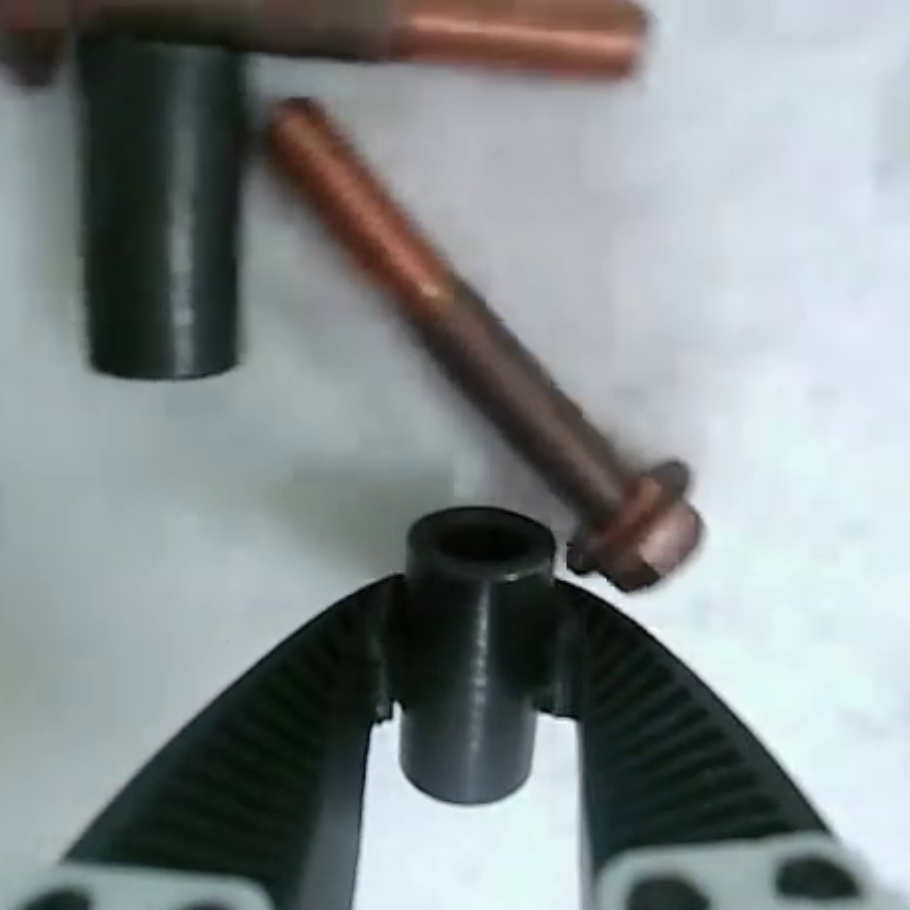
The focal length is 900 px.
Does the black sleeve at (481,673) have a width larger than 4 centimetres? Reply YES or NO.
NO
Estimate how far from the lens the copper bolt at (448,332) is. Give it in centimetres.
It's roughly 11.2 centimetres from the lens.
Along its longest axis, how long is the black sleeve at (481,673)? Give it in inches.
It's 1.6 inches long.
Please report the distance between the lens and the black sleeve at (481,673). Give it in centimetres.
Approximately 11.6 centimetres.
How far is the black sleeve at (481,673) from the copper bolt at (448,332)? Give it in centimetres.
Straight line: 4.4 centimetres.
